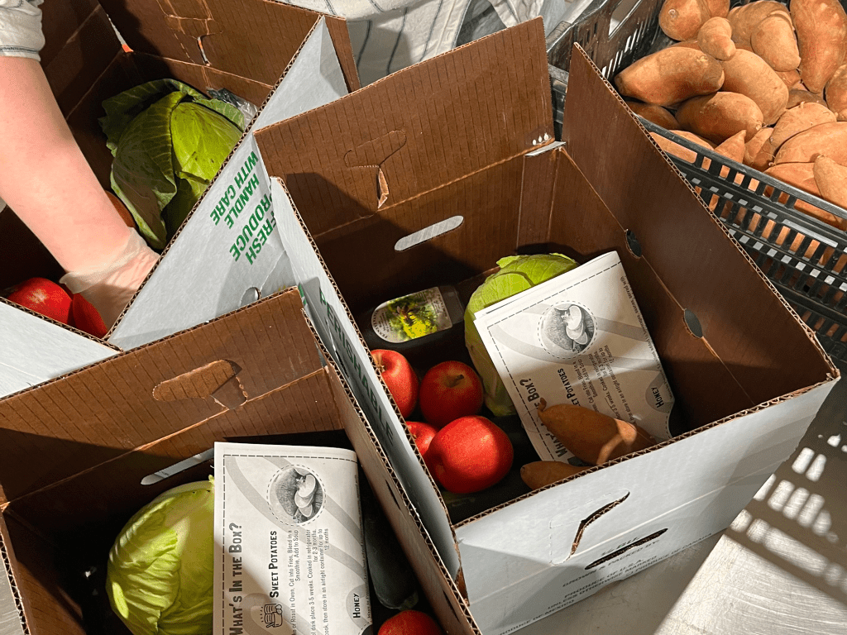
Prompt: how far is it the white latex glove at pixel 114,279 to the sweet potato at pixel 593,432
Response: 52.1 cm.

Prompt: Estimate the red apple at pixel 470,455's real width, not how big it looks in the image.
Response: 7.4 cm.

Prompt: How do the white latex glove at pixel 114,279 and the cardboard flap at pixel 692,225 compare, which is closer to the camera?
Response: The cardboard flap.

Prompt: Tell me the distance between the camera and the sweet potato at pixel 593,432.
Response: 86.8 cm.

